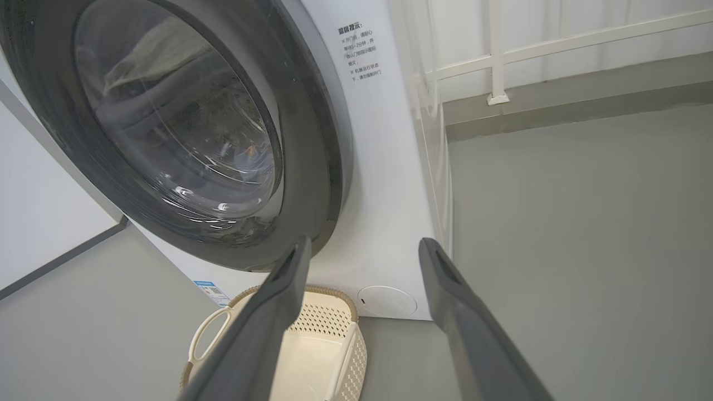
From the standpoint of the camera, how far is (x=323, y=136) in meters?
0.247

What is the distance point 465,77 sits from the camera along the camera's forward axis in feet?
3.170

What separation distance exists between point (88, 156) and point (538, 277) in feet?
2.574

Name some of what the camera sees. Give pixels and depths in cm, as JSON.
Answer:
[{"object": "white railing", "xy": [495, 62], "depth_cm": 88.0}]

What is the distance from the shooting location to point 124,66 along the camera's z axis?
343 mm

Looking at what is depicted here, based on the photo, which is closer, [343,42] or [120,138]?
[343,42]

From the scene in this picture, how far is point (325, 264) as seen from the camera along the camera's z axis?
17.68 inches

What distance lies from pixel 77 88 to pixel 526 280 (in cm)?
76.7

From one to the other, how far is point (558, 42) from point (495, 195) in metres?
0.568

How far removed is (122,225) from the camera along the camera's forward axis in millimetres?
1415

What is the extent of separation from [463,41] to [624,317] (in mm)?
867

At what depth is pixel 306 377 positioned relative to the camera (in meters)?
0.509

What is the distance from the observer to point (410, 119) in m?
0.262

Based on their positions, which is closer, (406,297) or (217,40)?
(217,40)

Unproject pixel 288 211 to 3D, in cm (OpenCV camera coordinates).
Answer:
(-8.0, 1.2, 32.5)

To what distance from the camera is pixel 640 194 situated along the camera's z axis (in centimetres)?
56.0

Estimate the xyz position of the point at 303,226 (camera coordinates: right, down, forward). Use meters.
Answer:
(-0.063, 0.030, 0.330)

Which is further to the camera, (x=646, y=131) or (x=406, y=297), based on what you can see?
(x=646, y=131)
